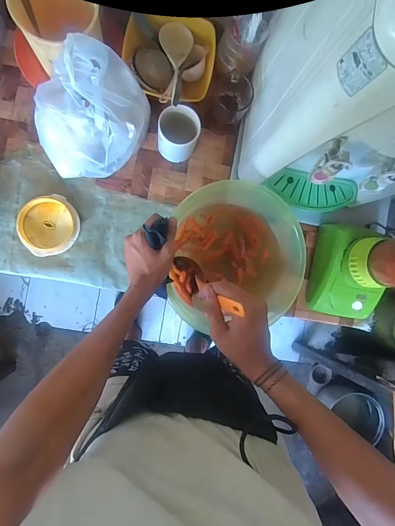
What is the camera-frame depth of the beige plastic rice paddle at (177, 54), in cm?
64.2
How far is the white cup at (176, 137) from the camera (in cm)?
65.8
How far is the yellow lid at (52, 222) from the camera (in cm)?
66.0
